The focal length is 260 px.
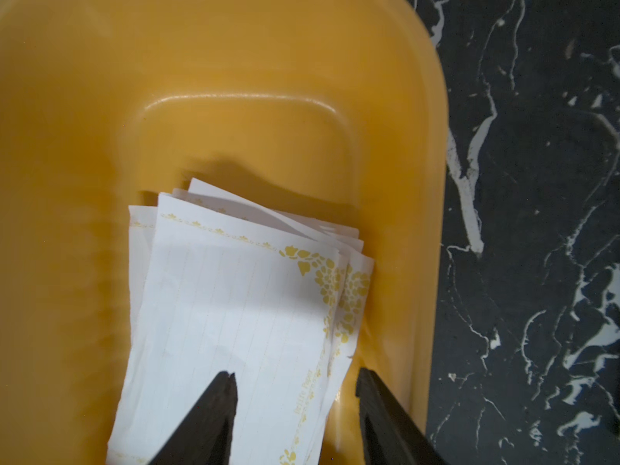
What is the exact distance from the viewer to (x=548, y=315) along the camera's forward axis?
0.15 m

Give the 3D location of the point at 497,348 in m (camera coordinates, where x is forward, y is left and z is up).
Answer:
(0.151, -0.106, -0.061)

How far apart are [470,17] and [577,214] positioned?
112 mm

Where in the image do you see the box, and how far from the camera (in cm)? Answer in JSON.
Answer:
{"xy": [37, 202], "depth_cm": 10.2}

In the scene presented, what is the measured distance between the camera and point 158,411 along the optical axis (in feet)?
0.41

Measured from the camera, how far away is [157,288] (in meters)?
0.12

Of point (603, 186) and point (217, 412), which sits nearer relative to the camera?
point (217, 412)

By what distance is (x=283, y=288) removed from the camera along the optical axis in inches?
4.74

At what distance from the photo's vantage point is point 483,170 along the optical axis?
0.14 meters

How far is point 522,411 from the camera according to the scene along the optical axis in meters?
0.15

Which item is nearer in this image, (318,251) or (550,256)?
(318,251)

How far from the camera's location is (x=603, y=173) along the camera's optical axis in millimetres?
144

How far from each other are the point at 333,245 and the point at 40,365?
13.3 centimetres

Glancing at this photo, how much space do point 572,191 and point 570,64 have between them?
61 mm

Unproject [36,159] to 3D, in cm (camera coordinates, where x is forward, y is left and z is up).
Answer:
(10.0, 11.1, 2.8)

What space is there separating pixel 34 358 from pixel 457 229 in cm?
20.6

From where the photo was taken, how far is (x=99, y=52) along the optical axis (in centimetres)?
10.4

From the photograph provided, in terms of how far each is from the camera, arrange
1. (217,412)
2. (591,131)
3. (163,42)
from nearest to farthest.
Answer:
(217,412) → (163,42) → (591,131)
